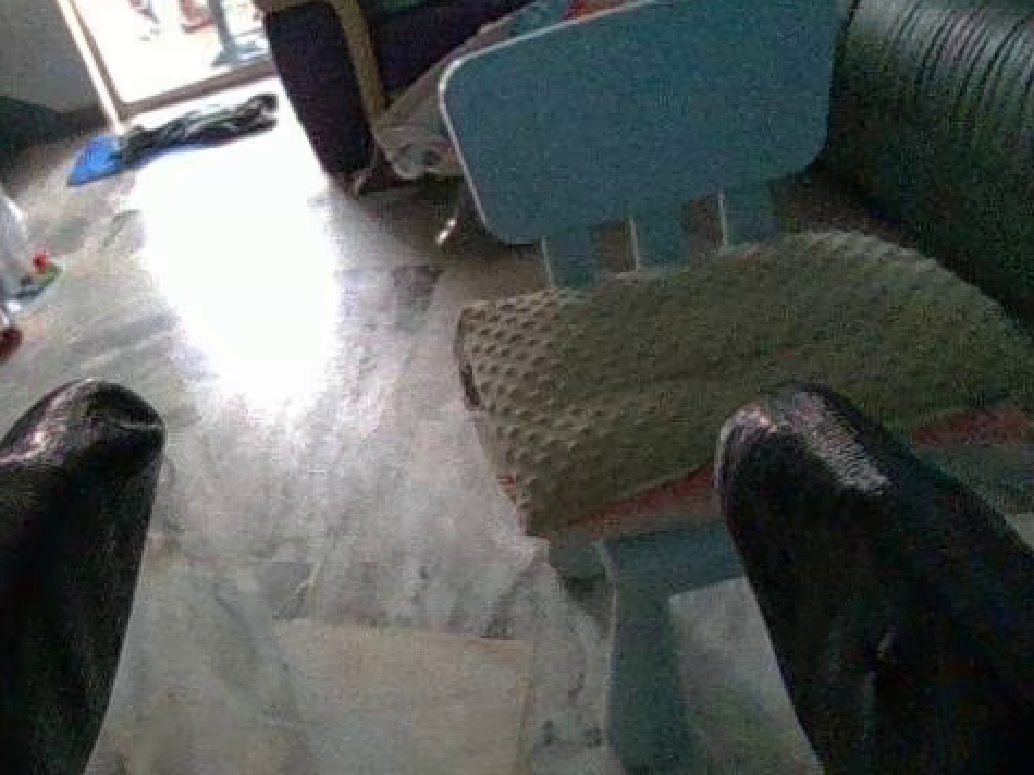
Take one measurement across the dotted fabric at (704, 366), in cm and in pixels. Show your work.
Real size: about 42.2 cm
Edge pixels: (479, 428), (975, 292)
Size in the image = sqrt((975 - 479)^2 + (428 - 292)^2) = 514 px
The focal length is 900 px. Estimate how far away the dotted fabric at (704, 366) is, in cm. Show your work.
Distance = focal length * real size / size in the image = 900 * 42.2 / 514 = 73.9 cm
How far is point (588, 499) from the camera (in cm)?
69.6
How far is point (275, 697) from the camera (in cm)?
106.9
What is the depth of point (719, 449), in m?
0.104
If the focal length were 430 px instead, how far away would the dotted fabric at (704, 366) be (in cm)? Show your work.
Distance = focal length * real size / size in the image = 430 * 42.2 / 514 = 35.3 cm
